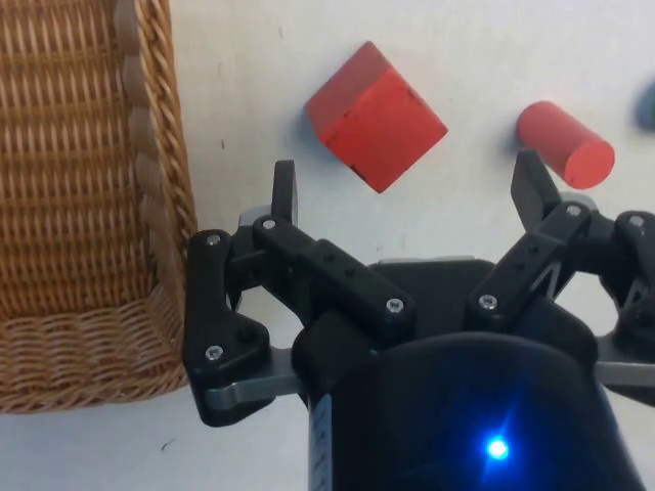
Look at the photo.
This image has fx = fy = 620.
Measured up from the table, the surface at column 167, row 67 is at 66 mm.
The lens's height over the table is 336 mm.
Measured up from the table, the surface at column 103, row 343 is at 36 mm.
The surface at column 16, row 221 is 17 mm above the table.
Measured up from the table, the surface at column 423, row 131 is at 51 mm.
